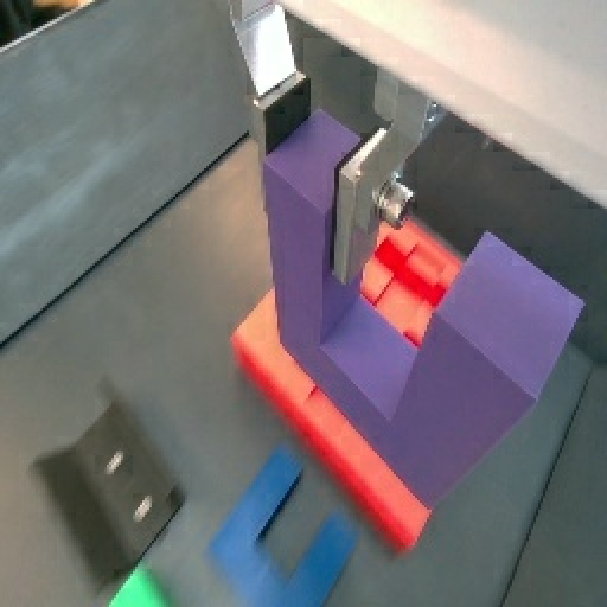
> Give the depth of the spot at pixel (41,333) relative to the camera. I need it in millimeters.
452
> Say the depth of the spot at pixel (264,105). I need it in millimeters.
131
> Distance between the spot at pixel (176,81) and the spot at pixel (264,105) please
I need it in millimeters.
480
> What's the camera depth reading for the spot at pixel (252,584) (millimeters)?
323
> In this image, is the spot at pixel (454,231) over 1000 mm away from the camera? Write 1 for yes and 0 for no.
0
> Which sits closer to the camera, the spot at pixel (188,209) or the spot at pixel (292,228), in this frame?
spot at pixel (292,228)
